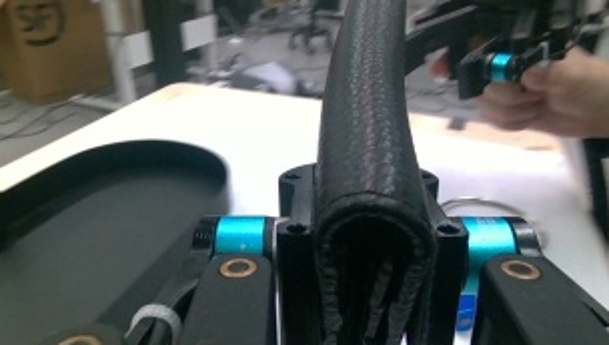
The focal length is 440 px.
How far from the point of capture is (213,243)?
87 millimetres

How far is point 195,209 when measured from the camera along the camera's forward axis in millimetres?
370

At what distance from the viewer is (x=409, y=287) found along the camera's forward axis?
75 millimetres

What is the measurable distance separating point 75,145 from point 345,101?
19.52 inches

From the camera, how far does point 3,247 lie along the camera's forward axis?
0.321m

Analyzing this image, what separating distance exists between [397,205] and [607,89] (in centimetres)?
33.8

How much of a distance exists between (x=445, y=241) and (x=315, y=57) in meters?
3.378

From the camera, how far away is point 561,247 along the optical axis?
0.334 meters

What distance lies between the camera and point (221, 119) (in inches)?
22.16

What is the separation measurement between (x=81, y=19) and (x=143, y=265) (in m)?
2.474

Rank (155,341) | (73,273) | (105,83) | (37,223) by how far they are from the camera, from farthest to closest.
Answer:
1. (105,83)
2. (37,223)
3. (73,273)
4. (155,341)

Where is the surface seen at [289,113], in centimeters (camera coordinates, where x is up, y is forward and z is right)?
(7.8, 58.6, -1.9)

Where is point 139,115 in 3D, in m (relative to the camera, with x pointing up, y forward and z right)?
(0.074, 0.578, -0.215)

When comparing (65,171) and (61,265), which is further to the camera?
(65,171)

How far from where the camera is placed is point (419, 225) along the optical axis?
0.070 m

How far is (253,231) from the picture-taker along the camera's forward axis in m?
0.089

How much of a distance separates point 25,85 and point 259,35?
206.9 centimetres

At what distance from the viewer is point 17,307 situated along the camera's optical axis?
0.892 feet

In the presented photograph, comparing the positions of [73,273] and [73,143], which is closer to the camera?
[73,273]

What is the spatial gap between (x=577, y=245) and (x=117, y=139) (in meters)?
0.475

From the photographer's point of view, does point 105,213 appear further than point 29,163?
No

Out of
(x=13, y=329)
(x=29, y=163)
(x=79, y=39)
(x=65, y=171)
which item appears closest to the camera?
(x=13, y=329)

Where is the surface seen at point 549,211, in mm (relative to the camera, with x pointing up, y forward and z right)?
(-35, 381, 220)
